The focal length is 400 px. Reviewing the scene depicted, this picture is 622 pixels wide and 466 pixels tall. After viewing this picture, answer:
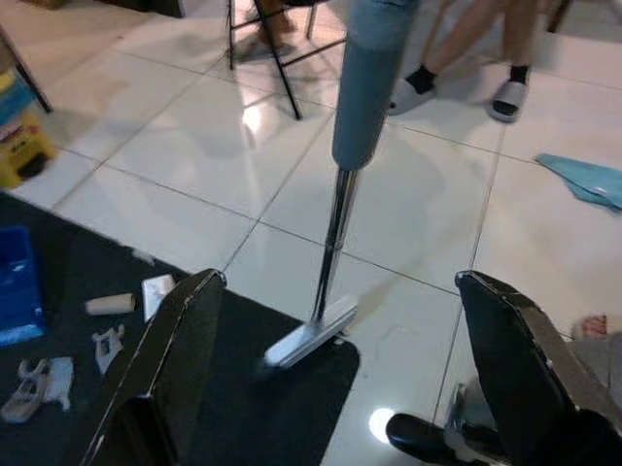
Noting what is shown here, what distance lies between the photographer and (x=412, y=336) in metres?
0.861

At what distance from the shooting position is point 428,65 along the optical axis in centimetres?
125.7

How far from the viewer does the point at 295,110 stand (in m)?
1.257

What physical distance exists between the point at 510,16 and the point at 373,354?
113.7 centimetres

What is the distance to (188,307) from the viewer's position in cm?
8.3

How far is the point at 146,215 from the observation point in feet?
3.463

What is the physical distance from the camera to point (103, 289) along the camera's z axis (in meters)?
0.890

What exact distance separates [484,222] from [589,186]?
34.5 centimetres

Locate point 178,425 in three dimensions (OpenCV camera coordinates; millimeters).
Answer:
(-25, 36, 71)

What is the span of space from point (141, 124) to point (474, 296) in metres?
1.352

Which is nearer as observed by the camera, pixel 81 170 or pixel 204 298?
pixel 204 298

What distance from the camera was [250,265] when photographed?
962mm

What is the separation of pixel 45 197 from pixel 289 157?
2.315 ft

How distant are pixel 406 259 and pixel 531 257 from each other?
0.305 meters

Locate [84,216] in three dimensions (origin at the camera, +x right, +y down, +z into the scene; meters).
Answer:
(-0.628, -0.030, 1.059)

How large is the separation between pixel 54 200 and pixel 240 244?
0.570m

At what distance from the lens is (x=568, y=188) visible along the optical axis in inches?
43.27

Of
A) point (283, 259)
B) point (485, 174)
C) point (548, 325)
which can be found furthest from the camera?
point (485, 174)

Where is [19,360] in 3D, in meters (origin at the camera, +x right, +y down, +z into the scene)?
(-0.602, 0.271, 0.790)

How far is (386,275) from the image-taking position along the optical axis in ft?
3.168

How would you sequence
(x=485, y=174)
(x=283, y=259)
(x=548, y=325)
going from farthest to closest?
(x=485, y=174) > (x=283, y=259) > (x=548, y=325)

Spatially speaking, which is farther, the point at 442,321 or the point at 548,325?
the point at 442,321

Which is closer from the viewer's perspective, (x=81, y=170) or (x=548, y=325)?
(x=548, y=325)
